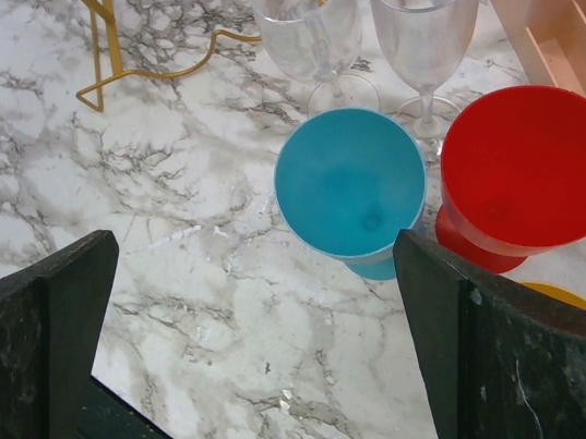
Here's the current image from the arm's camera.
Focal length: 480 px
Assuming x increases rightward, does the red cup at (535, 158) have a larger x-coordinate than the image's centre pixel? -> yes
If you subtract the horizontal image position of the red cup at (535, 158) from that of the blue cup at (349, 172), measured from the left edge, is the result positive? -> no
